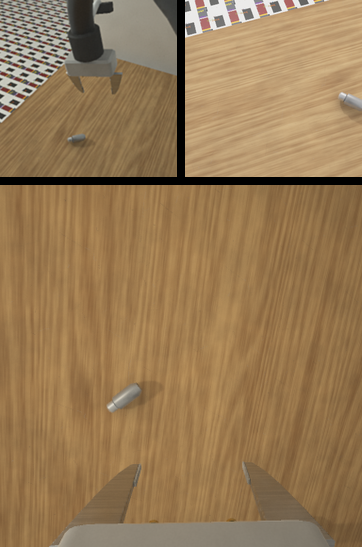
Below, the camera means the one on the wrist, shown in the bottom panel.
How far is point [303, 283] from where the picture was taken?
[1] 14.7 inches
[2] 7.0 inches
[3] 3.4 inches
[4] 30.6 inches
1
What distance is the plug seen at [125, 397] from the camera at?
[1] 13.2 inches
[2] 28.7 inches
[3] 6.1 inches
1
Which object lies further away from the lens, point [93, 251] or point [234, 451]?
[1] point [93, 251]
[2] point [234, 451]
2
